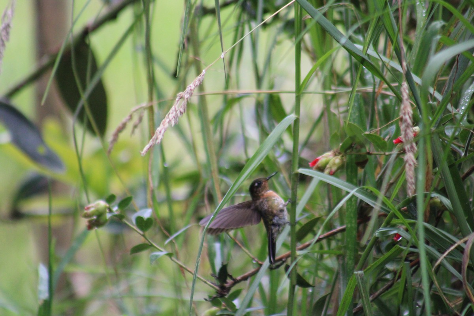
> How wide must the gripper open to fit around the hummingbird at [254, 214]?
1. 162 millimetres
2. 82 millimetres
2
